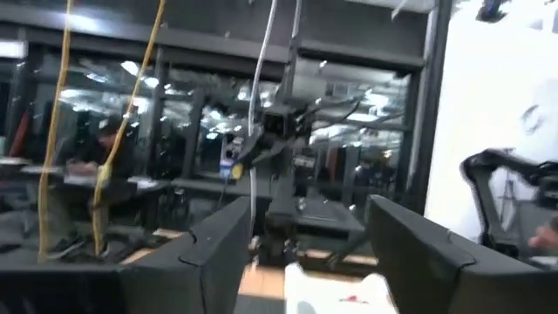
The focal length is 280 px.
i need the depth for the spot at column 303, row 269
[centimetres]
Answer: 79.0 centimetres
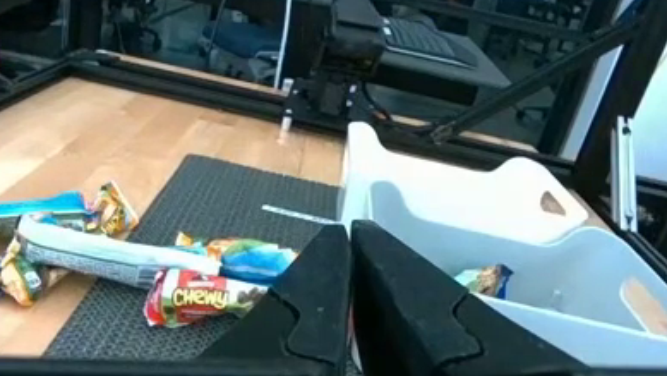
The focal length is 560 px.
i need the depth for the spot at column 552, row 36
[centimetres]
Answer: 361.7 centimetres
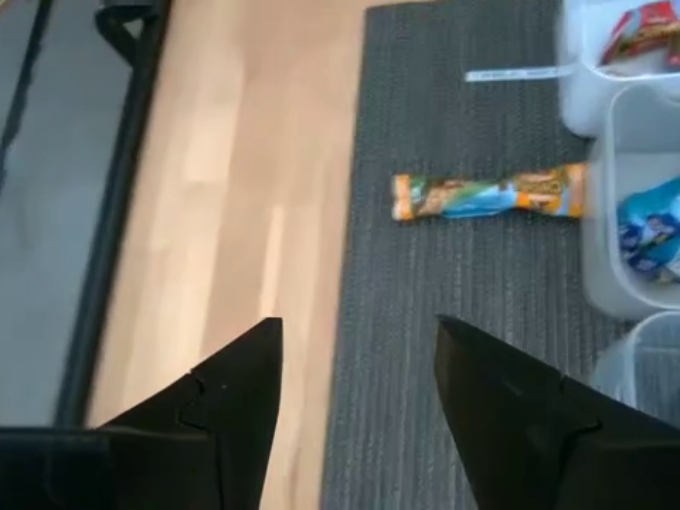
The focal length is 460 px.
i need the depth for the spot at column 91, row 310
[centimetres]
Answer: 40.4 centimetres
